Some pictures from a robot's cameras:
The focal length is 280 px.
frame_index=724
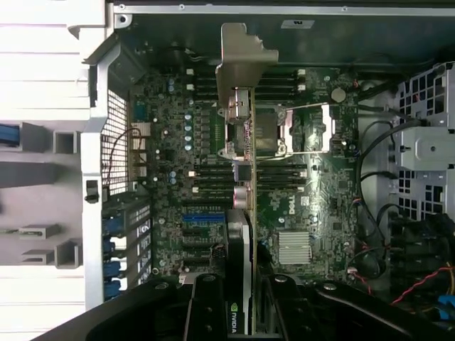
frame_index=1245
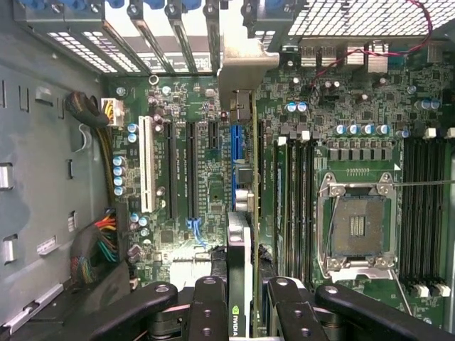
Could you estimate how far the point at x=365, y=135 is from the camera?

roughly 26.2 cm

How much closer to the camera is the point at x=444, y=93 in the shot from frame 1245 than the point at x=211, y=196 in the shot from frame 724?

12.4 cm

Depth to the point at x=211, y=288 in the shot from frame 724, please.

roughly 9.9 cm

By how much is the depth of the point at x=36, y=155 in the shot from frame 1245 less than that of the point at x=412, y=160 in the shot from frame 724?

14.1 cm

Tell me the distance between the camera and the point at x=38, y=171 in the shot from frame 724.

roughly 36.3 cm

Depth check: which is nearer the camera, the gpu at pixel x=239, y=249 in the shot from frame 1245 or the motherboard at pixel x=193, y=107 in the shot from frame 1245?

the gpu

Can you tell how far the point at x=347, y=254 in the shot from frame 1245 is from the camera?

roughly 26.8 cm

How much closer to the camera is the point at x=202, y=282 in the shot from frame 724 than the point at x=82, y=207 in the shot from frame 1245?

11.6 cm

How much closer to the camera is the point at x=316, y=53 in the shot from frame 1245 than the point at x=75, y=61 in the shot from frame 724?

15.6 cm

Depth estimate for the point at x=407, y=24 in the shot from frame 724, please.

roughly 26.0 cm

